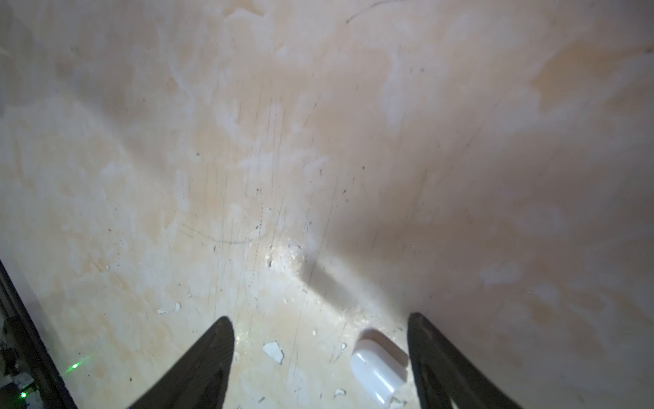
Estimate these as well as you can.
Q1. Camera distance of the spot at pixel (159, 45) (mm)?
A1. 145 mm

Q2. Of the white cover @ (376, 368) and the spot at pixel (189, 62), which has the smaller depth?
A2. The white cover @ (376, 368)

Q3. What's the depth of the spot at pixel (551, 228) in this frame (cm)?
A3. 7.6 cm

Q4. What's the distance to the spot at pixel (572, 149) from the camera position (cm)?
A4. 7.3 cm

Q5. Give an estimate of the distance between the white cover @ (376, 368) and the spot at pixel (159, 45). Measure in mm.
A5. 210 mm

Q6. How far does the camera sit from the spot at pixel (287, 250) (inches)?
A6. 4.7 in

